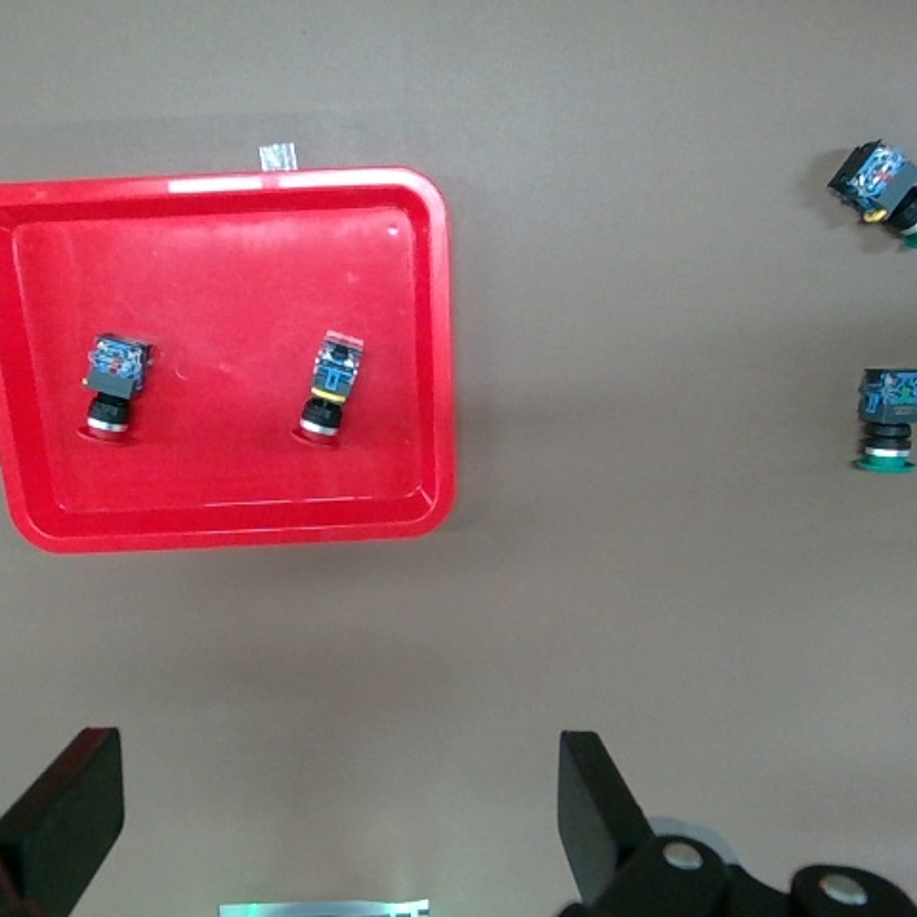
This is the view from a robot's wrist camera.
**Is the red tray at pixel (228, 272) at a distance of less than 0.3 m from the tips of the gripper fingers? Reply YES or NO.**
NO

